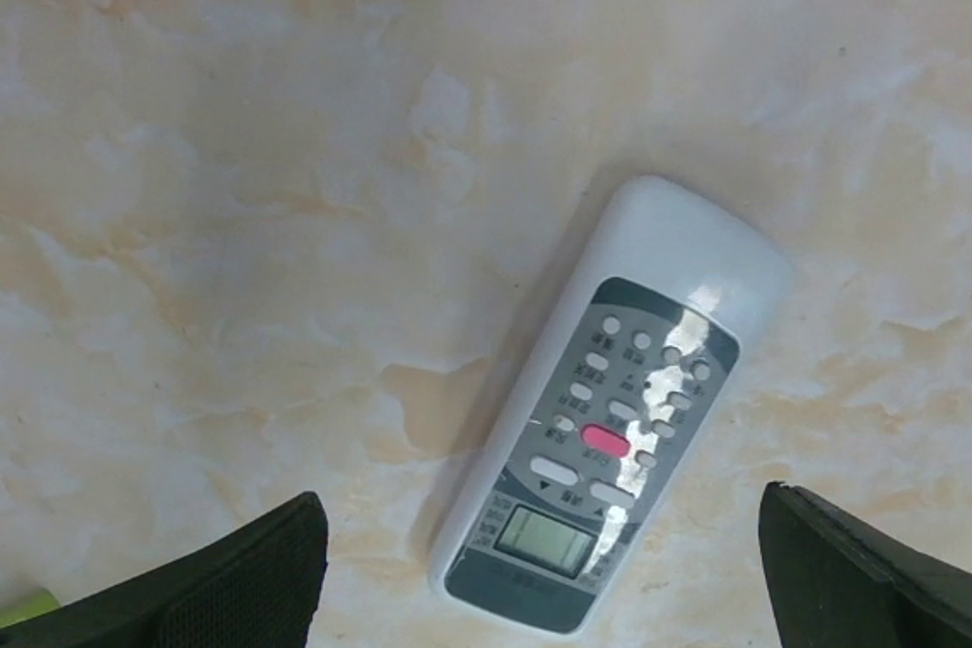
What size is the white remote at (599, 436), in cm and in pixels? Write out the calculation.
Physical size ≈ 13.0 cm
Edges: (505, 619), (718, 207)
Size in pixels = √((718 - 505)² + (619 - 207)²) = 464 px
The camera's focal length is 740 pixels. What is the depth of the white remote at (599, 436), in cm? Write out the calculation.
Depth = focal length · physical size / size in pixels = 740 · 13.0 / 464 = 20.7 cm
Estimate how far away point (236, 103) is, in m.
0.178
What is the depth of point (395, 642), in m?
0.235
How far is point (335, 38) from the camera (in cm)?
17.7
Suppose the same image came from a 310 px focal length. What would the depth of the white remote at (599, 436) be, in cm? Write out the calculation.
Depth = focal length · physical size / size in pixels = 310 · 13.0 / 464 = 8.7 cm
